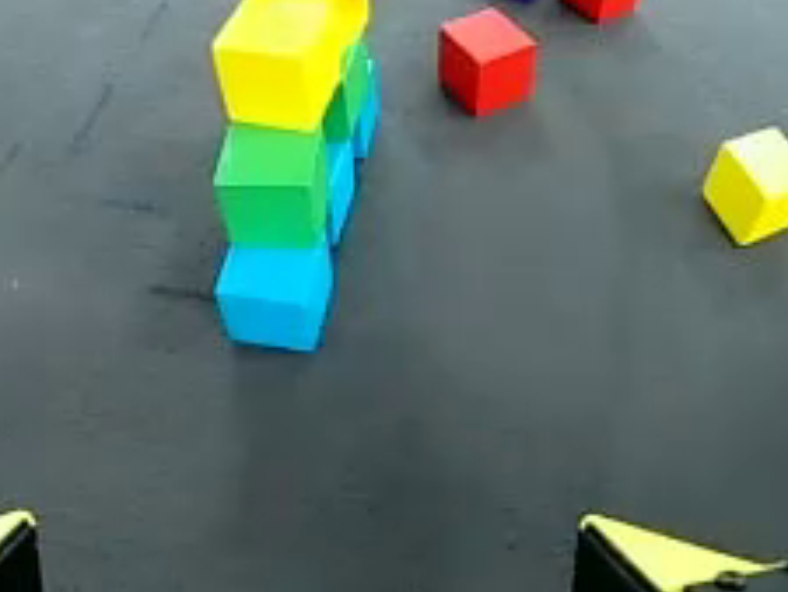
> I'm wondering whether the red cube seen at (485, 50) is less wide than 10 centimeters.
yes
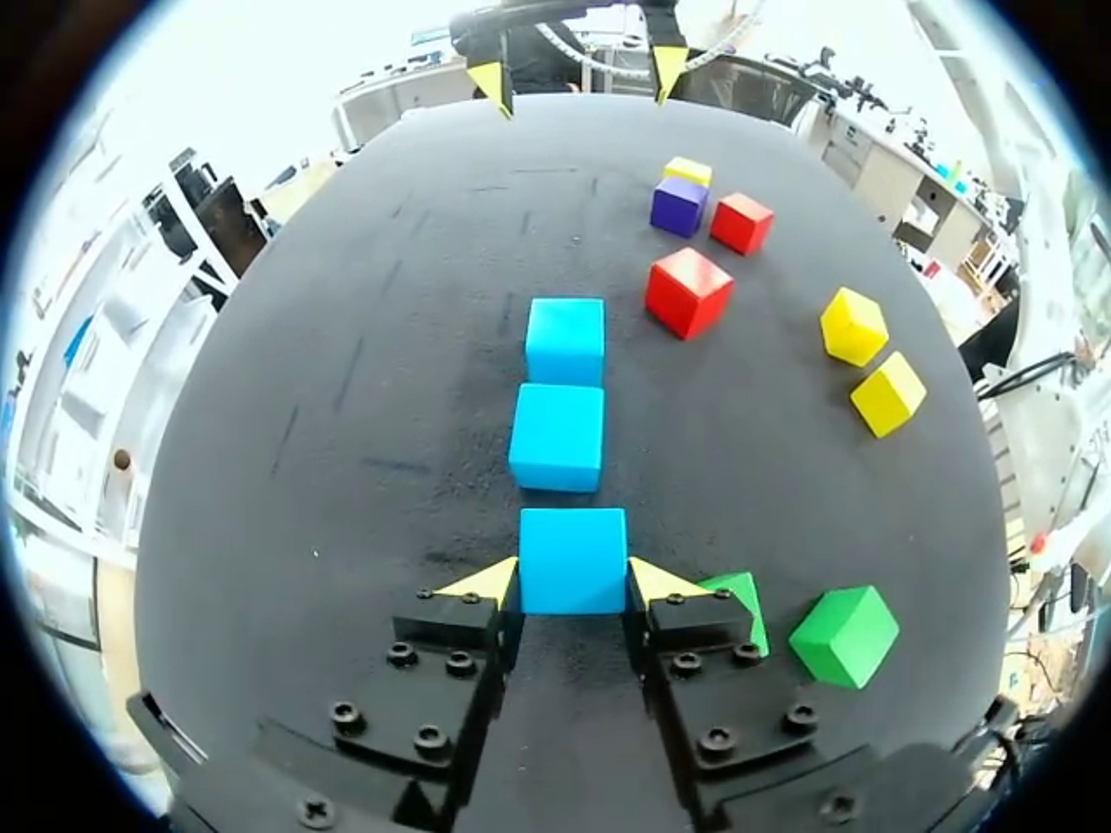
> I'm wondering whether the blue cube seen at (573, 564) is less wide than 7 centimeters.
yes
